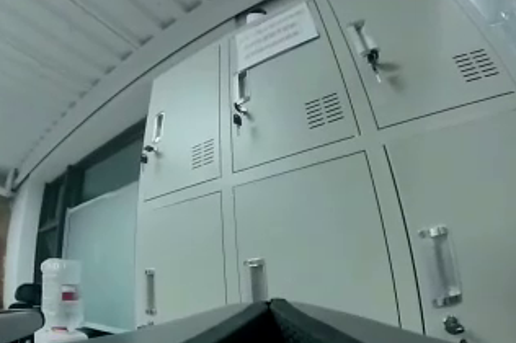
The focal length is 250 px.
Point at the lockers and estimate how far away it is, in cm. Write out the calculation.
Pixel: (333, 221)
Edge pixels: (266, 260), (385, 237)
Apparent size = √((385 − 266)² + (260 − 237)²) = 121 px
Real size ≈ 19.7 cm
Depth = focal length × real size ÷ apparent size = 250 × 19.7 ÷ 121 = 40.7 cm
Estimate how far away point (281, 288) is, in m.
0.39
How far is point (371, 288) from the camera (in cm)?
32.8
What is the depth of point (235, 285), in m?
0.43
